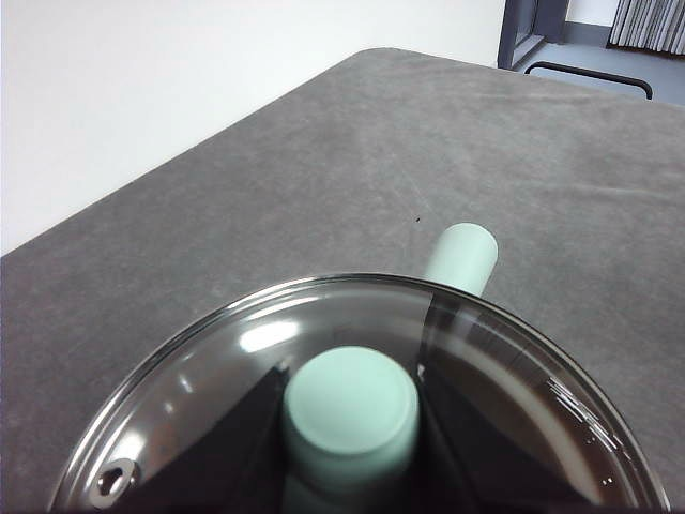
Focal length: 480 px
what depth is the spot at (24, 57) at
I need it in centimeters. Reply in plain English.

The camera sees the spot at (24, 57) at a depth of 39.1 centimetres.

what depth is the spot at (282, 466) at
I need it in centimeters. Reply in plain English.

The camera sees the spot at (282, 466) at a depth of 10.3 centimetres.

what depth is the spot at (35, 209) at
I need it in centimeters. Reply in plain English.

The camera sees the spot at (35, 209) at a depth of 44.3 centimetres.

